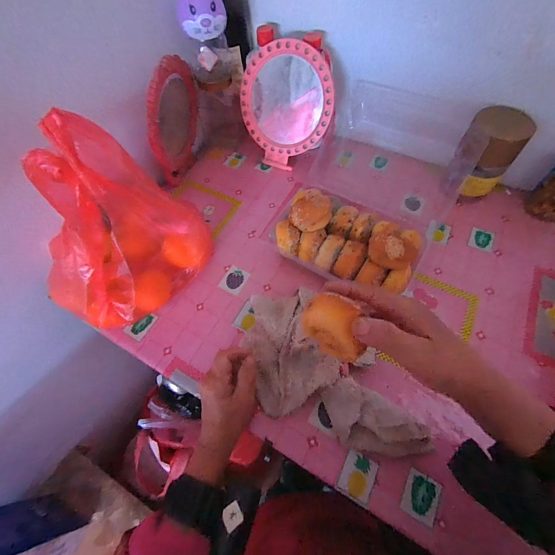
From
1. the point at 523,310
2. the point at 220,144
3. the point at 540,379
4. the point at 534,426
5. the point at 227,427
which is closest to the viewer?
the point at 534,426

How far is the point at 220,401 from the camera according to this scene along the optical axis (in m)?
0.320

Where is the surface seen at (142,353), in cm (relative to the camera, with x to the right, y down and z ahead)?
(-19.3, 10.8, 41.5)

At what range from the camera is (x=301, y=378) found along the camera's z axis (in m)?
0.359

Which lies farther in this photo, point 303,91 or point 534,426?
point 303,91

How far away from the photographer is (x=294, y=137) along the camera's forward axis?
556 mm

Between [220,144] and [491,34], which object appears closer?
[491,34]

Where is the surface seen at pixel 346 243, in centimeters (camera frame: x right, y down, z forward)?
(10.1, -5.0, 43.4)

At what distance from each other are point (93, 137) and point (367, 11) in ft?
1.525

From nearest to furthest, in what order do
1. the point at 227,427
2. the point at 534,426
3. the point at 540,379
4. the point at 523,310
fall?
the point at 534,426
the point at 227,427
the point at 540,379
the point at 523,310

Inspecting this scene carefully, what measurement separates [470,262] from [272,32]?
521mm

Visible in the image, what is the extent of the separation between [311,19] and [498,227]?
478mm

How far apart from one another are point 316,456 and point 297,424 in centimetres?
4.0

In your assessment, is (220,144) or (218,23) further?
(220,144)

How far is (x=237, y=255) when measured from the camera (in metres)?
0.494

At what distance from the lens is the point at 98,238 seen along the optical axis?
338 mm

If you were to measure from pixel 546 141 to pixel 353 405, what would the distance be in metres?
0.515

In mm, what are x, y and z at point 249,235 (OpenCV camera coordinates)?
(-51, -73, 514)

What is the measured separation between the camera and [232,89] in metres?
0.581

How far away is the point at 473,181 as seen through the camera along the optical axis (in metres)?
0.485

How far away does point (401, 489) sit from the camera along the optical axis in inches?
13.05

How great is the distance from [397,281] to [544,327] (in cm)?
22.1

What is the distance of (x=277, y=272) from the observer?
1.549ft
